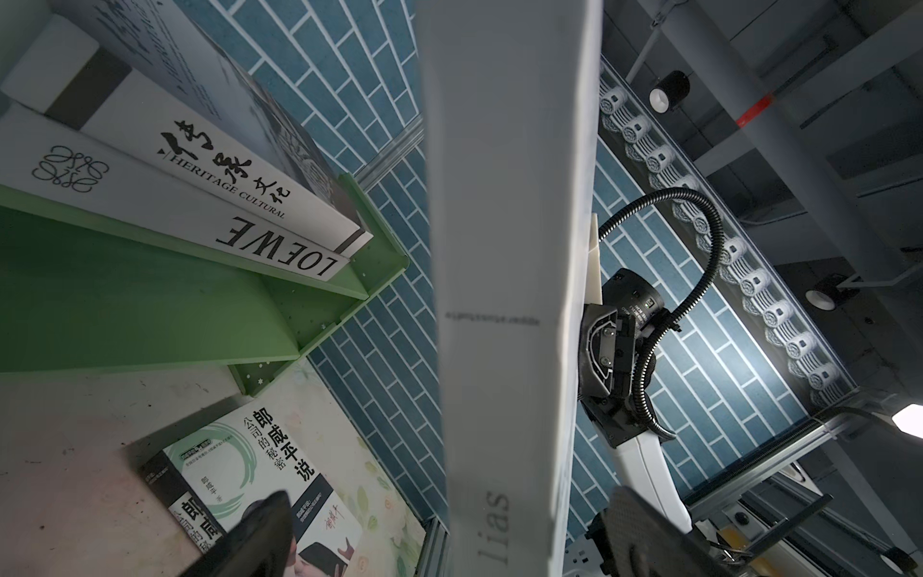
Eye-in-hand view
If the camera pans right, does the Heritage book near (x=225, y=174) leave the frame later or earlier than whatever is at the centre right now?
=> earlier
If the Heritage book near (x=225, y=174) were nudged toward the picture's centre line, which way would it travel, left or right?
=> right
